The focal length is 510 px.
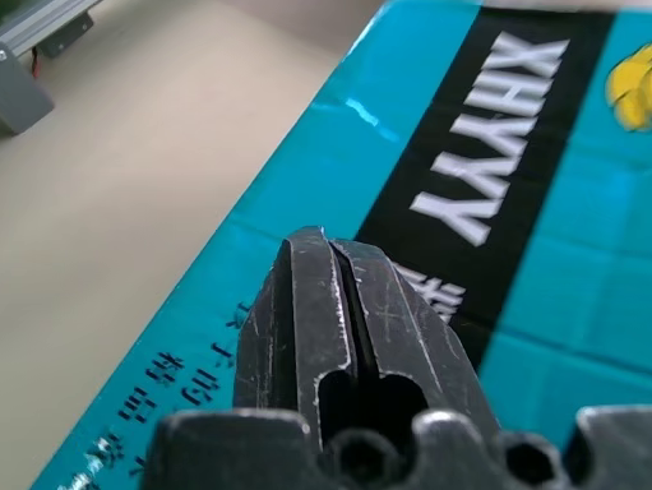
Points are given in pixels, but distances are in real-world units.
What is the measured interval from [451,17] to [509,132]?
0.185 feet

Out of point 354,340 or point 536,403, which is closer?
point 354,340

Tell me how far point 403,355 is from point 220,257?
0.277ft

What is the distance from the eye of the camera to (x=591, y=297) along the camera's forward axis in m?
0.119

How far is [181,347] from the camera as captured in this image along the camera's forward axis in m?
0.127

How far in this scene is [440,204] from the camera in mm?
143

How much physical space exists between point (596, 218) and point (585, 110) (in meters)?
0.038

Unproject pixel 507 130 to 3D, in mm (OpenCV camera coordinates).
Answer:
(53, -34, 152)

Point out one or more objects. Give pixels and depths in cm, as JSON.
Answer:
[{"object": "lid", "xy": [553, 217], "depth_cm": 13.3}]

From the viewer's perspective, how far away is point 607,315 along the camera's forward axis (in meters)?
0.116

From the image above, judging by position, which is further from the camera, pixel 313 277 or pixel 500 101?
pixel 500 101

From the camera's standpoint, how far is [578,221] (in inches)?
5.17

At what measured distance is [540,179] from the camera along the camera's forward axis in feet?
0.458

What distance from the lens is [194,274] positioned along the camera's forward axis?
0.137 meters

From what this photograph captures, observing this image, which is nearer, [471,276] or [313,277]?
[313,277]

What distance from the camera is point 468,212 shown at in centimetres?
13.8

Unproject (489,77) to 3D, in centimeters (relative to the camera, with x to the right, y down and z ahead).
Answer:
(5.2, -5.4, 16.4)

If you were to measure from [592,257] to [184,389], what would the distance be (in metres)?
0.106
